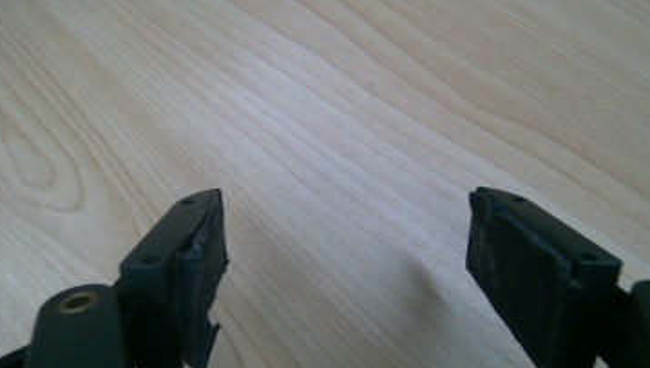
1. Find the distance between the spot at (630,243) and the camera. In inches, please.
5.0 inches
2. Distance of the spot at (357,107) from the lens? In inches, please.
5.7 inches
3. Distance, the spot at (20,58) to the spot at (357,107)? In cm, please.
13.0 centimetres
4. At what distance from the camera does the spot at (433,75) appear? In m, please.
0.153 metres
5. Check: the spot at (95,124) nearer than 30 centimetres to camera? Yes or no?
Yes
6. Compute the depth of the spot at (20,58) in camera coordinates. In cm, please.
14.6 centimetres
